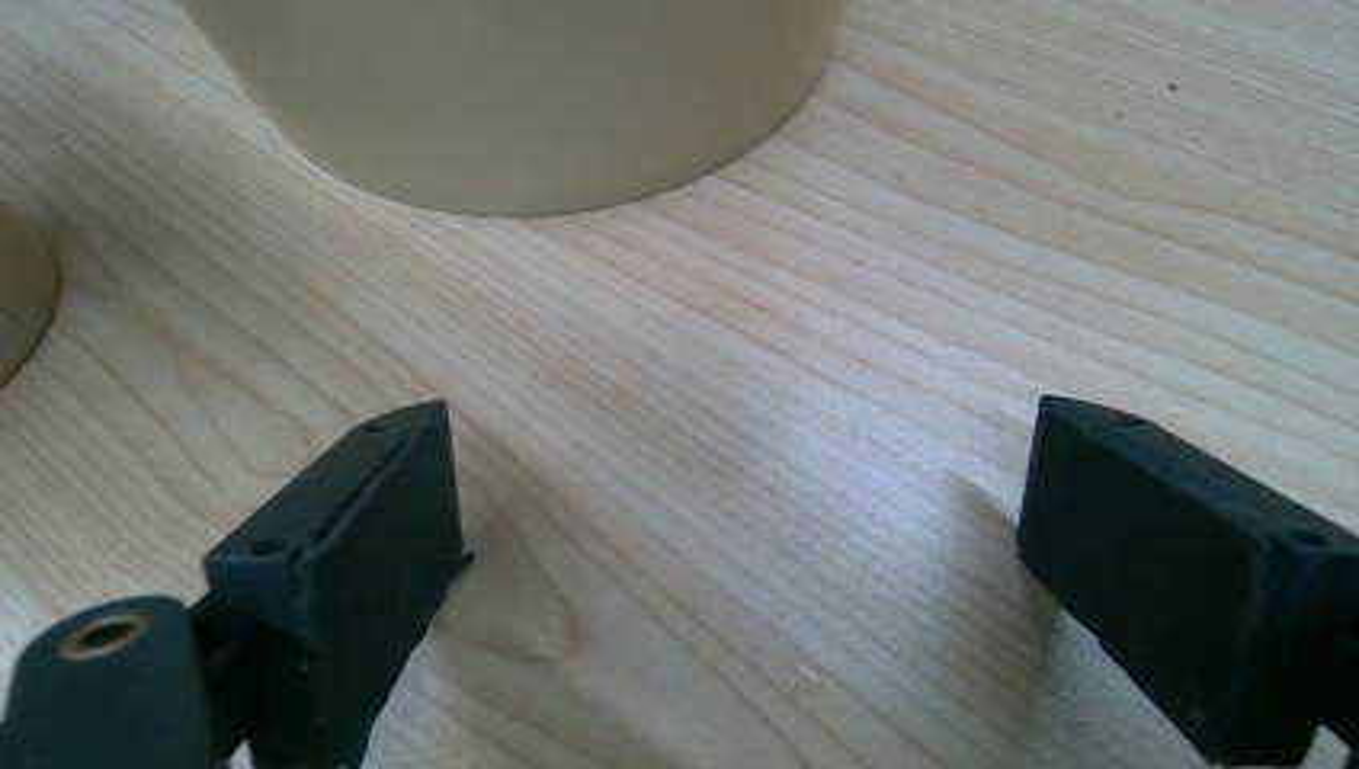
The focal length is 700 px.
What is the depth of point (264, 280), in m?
0.125
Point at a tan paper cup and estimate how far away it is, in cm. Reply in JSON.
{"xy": [472, 104], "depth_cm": 10.7}
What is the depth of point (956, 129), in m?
0.142
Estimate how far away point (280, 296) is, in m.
0.123
